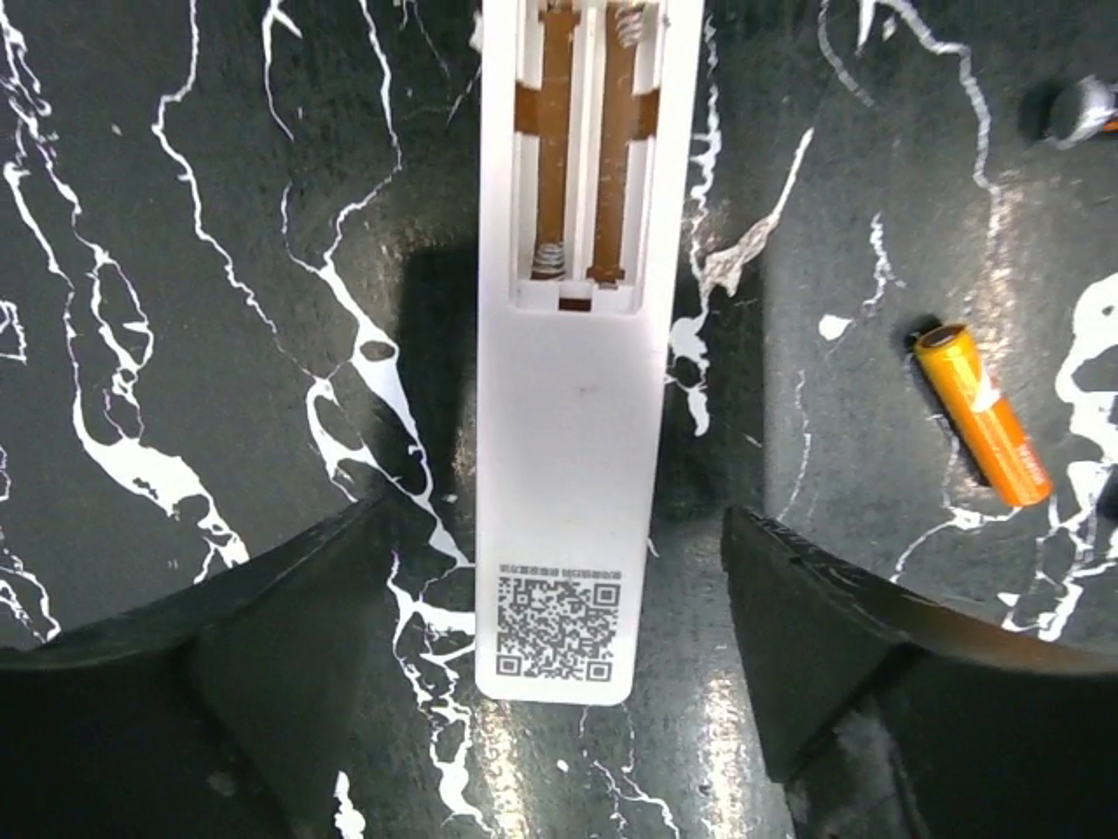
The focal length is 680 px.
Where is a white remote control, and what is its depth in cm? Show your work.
Pixel: (575, 348)
Edges: (479, 349), (666, 353)
Apparent span = √((666 - 479)² + (353 - 349)²) = 187 px
True span ≈ 3.4 cm
Distance = focal length · true span / apparent span = 680 · 3.4 / 187 = 12.4 cm
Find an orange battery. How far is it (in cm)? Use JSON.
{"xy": [980, 409], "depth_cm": 13.8}
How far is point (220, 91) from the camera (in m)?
0.131
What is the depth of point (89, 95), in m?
0.132
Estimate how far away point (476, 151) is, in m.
0.134
